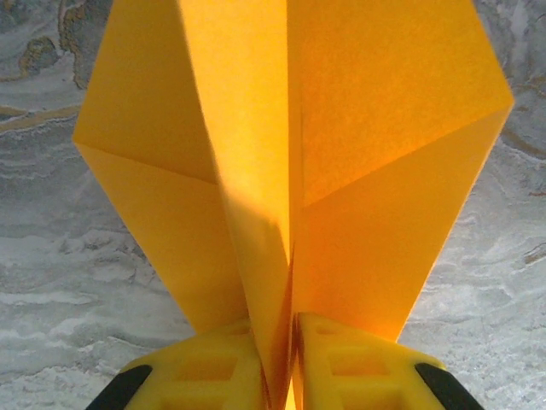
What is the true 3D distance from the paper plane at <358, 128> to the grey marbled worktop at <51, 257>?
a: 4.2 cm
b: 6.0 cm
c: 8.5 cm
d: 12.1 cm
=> c: 8.5 cm
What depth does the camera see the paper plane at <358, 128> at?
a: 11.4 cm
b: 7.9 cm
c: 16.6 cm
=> b: 7.9 cm
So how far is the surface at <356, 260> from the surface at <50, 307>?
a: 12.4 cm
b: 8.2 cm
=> b: 8.2 cm
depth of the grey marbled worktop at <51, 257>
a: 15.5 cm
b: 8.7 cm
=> b: 8.7 cm
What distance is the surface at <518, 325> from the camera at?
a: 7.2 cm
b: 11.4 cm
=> b: 11.4 cm
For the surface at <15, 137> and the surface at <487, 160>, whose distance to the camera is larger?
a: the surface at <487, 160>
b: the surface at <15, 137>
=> a: the surface at <487, 160>
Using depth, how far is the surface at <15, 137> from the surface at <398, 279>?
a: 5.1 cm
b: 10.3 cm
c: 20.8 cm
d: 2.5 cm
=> b: 10.3 cm
